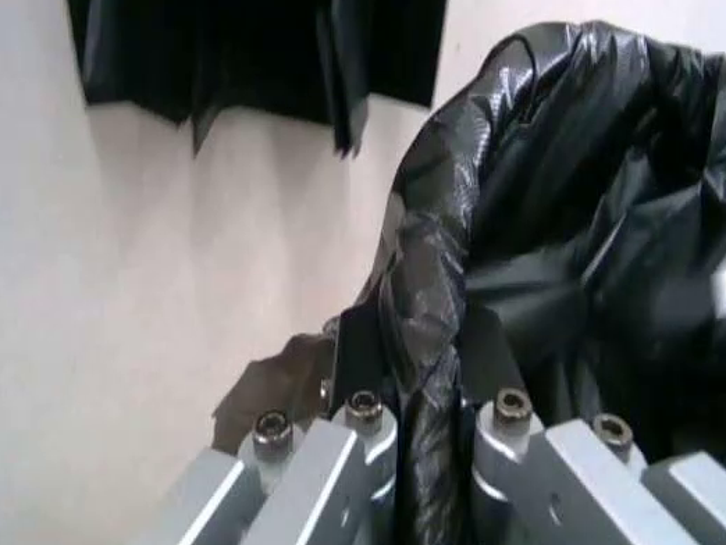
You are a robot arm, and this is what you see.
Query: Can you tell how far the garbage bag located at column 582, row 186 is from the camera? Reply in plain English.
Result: It's 17.1 cm away.
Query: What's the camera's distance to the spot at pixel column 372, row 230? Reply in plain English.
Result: About 48.9 cm from the camera.
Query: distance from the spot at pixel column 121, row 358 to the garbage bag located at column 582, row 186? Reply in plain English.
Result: It comes to 37.9 cm.
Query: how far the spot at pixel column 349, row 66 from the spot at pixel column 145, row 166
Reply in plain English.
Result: Roughly 17.3 cm.
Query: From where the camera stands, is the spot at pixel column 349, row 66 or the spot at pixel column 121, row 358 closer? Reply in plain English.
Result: Going with the spot at pixel column 349, row 66.
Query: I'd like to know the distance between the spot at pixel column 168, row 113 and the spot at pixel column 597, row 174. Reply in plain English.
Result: I'd say 30.3 cm.
